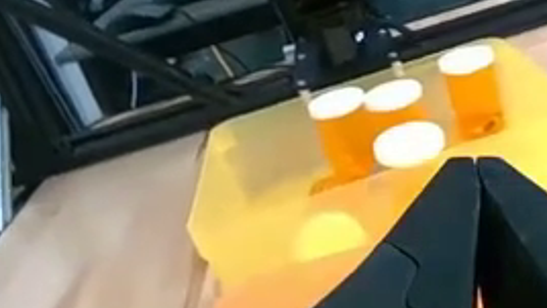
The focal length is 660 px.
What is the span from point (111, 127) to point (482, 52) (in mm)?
468

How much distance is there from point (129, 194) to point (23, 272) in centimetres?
11.1

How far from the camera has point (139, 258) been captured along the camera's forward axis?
547 mm

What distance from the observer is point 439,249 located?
7.1cm

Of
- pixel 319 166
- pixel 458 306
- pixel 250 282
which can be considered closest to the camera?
pixel 458 306

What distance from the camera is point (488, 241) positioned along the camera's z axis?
0.272 ft

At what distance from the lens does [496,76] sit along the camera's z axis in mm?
510

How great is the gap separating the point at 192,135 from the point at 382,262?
689 millimetres

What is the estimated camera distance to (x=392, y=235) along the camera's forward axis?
3.05 inches

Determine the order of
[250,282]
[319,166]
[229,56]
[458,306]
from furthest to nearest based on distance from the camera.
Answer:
[229,56] → [319,166] → [250,282] → [458,306]

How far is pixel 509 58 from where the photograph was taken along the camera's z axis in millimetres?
494

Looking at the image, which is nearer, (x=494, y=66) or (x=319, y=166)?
(x=494, y=66)

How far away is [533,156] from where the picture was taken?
37.7 centimetres

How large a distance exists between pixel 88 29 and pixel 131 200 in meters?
0.197

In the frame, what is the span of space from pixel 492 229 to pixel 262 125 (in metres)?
0.473

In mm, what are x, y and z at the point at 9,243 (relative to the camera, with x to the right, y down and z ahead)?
(-227, 76, 661)

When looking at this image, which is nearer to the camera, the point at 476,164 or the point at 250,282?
the point at 476,164

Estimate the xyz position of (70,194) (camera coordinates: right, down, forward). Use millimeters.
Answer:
(-193, 37, 718)

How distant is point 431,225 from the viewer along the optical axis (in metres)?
0.078

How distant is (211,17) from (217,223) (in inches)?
26.26

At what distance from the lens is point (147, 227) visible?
58.9 centimetres

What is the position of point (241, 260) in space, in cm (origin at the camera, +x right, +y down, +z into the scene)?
(-1.6, 6.1, 40.8)

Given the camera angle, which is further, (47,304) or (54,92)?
(54,92)
